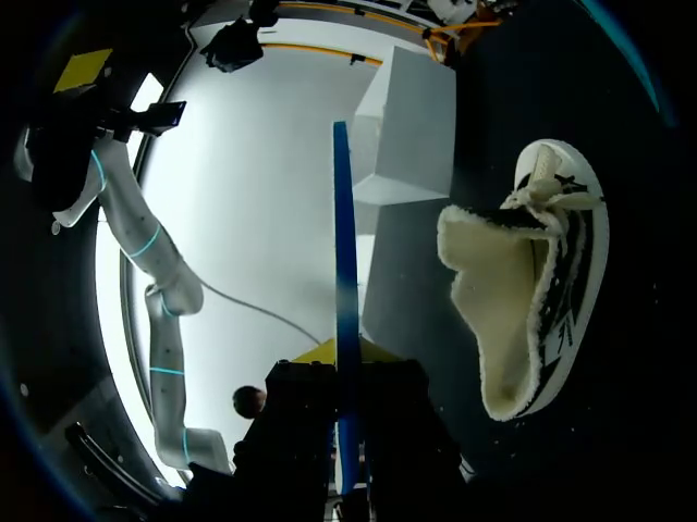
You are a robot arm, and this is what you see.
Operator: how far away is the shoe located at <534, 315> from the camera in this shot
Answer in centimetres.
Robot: approximately 9.7 centimetres
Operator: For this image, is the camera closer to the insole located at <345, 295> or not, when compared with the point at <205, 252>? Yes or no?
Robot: yes
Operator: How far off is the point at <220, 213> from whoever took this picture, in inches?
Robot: approximately 56.5 inches
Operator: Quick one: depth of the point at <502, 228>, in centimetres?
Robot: approximately 9.8 centimetres
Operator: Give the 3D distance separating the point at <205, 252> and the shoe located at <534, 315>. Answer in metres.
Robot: approximately 1.769 metres
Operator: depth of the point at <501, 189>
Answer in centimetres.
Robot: approximately 23.9 centimetres
